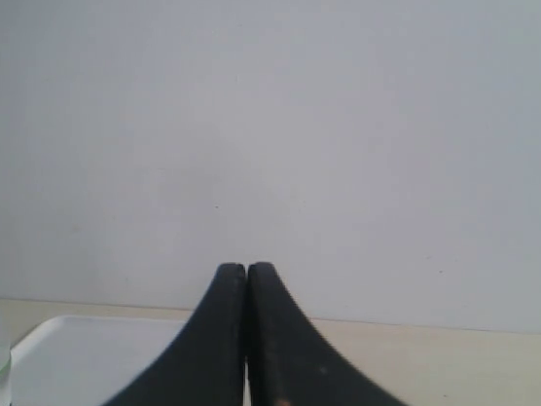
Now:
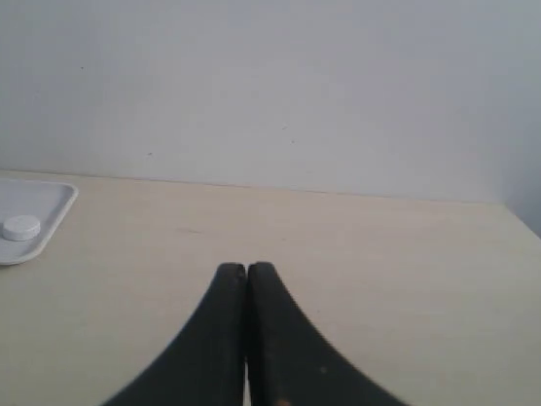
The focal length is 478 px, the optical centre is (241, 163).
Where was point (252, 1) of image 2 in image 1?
[382, 131]
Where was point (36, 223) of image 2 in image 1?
hidden
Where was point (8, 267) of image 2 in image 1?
out of view
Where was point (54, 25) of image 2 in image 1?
[196, 171]
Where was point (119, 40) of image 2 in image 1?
[253, 179]
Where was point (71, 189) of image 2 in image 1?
hidden
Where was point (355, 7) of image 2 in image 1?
[499, 126]
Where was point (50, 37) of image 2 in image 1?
[192, 182]
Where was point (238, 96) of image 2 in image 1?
[376, 226]
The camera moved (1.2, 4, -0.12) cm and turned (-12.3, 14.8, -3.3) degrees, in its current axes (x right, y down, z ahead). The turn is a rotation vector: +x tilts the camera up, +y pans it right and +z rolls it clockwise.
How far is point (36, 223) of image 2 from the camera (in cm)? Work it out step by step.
Same point in image 1: hidden, so can't triangulate
Depth by eye ≈ 56.7 cm
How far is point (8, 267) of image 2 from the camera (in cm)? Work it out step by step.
Same point in image 1: out of view, so can't triangulate
Depth by eye ≈ 50.2 cm
